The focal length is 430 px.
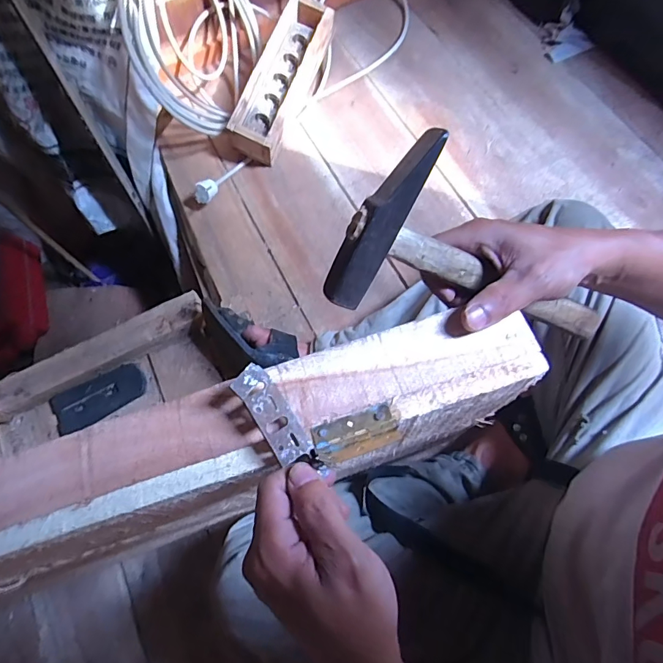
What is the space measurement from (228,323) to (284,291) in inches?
6.16

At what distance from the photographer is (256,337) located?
645 millimetres

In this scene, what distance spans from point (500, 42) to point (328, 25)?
347 mm

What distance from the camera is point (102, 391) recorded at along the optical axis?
71.1cm

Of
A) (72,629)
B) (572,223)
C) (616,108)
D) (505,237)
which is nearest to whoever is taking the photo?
(505,237)

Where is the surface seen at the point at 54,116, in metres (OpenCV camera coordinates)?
(-0.519, -0.405, 0.815)

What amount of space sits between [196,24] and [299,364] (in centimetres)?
89.6

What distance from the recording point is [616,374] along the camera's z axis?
504mm

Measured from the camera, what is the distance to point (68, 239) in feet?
3.577

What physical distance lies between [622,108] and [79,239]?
1.230m

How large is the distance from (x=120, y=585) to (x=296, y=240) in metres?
0.601

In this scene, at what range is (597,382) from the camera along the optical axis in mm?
507

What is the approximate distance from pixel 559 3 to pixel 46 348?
1.588 m

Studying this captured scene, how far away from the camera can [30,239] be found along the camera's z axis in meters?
1.168

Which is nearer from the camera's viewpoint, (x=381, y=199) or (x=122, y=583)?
(x=381, y=199)

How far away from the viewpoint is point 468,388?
0.883 ft

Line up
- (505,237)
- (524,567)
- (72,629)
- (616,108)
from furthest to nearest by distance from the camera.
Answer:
(616,108), (72,629), (524,567), (505,237)

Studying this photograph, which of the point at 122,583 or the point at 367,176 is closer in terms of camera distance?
the point at 122,583

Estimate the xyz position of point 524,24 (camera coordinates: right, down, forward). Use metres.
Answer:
(0.390, -0.620, 0.862)

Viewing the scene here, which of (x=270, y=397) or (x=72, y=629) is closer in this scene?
(x=270, y=397)

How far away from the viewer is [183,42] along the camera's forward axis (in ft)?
2.908

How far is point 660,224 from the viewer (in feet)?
2.322

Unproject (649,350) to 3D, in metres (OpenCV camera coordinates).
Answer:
(0.375, 0.022, 0.505)
